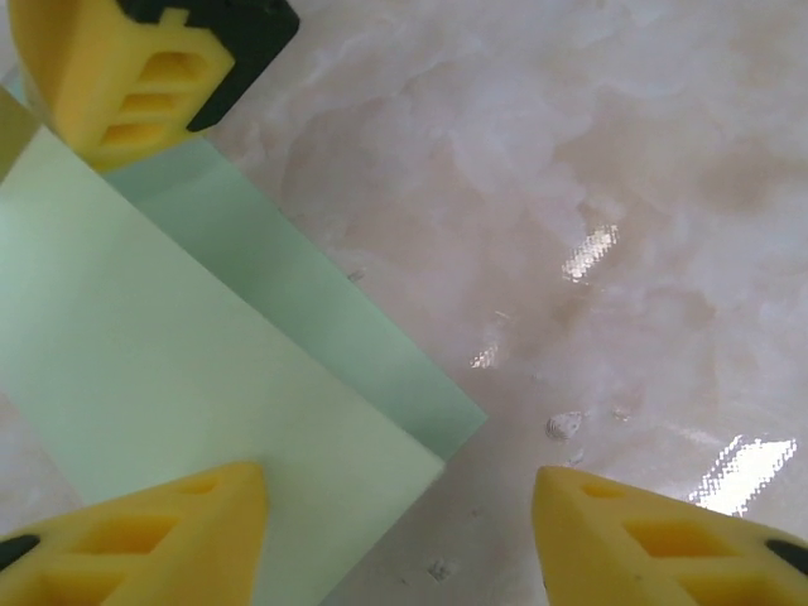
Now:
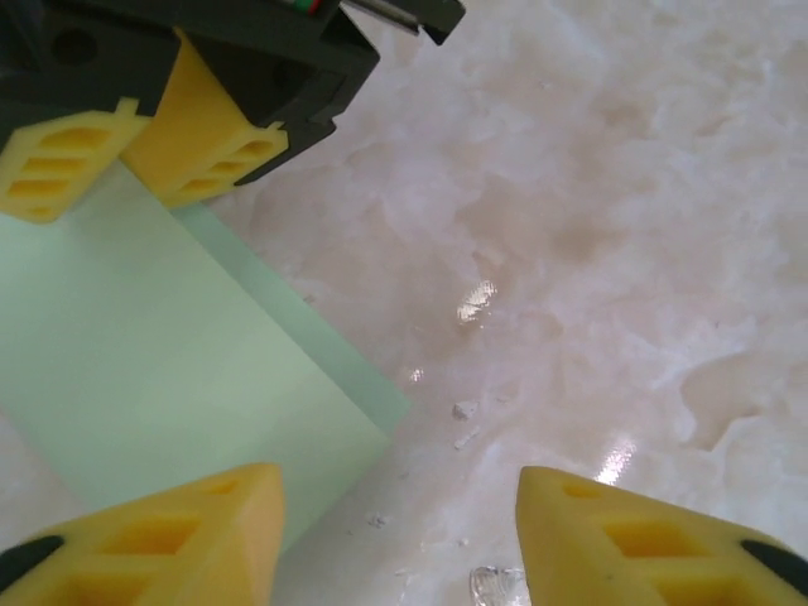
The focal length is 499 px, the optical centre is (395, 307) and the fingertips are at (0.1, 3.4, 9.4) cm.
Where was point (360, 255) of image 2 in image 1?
[422, 215]
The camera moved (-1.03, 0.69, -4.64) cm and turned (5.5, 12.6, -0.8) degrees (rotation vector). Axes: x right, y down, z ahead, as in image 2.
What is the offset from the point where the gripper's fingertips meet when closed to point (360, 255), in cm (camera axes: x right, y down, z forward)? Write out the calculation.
In image 1: (422, 215)
Lens distortion: small
With the camera's turn undone = (422, 215) rotated by (-5.5, -12.6, 0.8) degrees = (313, 263)
Shift in x = 313 − 360 = -47 px
Pixels from centre = 313 − 395 = -82 px
Depth = (focal length × move right − pixels from centre × move ahead) / shift = (499 × (-1.03) − (-82) × (-4.64)) / (-47) = (-513.97 − 380.48) / (-47) = -894.45 / (-47) = 19.0 cm
Right of the camera = (x − centre x) × depth / focal length = (360 − 395) × 19.0 / 499 = -1.3 cm
Down from the camera = (y − centre y) × depth / focal length = (255 − 307) × 19.0 / 499 = -2.0 cm
From the fingertips = (right, down, depth) − fingertips = (-1.3, -2.0, 19.0) − (0.1, 3.4, 9.4) = (-1.4, -5.4, 9.6) cm
Is that point where the fingertips would close? no
